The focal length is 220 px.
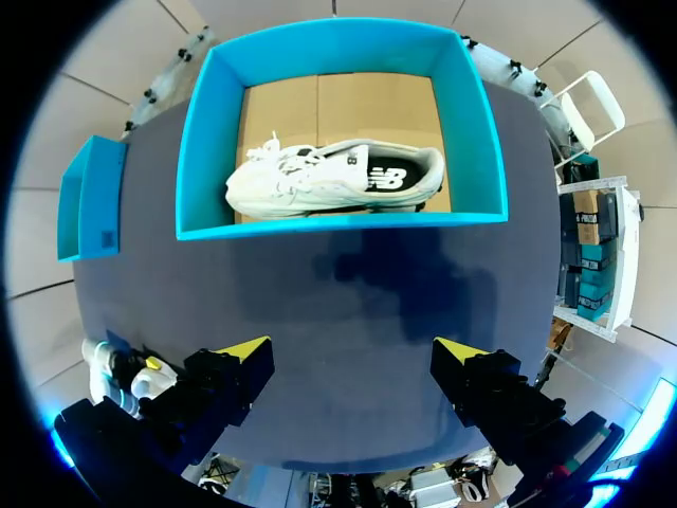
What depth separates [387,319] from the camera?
35.2cm

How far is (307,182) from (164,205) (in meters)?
0.350

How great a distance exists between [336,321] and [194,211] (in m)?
0.267

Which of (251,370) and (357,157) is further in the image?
(357,157)

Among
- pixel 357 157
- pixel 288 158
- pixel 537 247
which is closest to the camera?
pixel 357 157

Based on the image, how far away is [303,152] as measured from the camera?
9.60 inches

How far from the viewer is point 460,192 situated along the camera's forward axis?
294mm

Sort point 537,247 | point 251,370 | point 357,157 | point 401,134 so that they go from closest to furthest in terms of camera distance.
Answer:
1. point 251,370
2. point 357,157
3. point 401,134
4. point 537,247

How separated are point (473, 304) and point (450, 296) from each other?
53 mm

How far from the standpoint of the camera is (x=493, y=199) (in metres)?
0.214

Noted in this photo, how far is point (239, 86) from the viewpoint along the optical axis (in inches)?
10.77

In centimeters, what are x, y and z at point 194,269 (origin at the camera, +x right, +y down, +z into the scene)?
(-29.6, 1.7, 33.9)

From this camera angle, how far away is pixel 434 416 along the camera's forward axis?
1.248 ft

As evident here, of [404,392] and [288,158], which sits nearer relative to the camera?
[288,158]

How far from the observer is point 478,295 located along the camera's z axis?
35.1 cm

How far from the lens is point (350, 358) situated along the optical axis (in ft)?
1.180

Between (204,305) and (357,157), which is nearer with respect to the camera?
(357,157)

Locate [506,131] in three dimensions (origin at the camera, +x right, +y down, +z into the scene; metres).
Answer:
(0.308, -0.259, 0.314)

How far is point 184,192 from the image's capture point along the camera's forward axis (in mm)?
196

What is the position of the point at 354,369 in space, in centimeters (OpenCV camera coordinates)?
(0.3, 19.4, 36.2)

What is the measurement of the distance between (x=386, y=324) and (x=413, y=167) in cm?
24.4

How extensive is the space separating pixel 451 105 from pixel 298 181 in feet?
0.873

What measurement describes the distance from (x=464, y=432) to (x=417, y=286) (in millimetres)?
443
